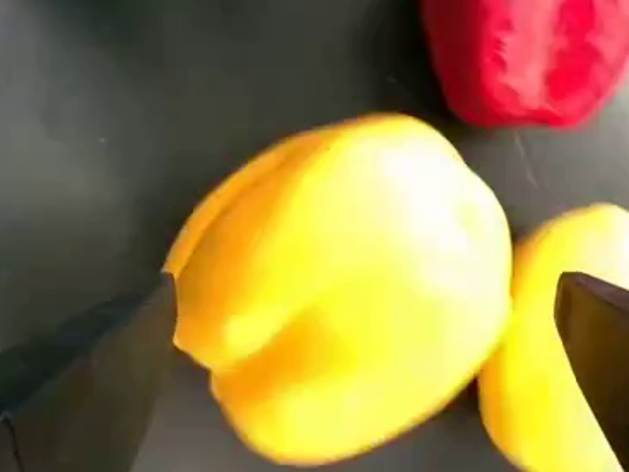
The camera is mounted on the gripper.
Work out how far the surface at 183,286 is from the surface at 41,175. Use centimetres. about 7cm
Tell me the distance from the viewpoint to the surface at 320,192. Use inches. about 5in
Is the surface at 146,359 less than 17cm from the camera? yes
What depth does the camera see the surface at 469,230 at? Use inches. about 5in
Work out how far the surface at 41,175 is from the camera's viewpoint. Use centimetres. about 17cm
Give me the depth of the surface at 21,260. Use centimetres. about 16cm
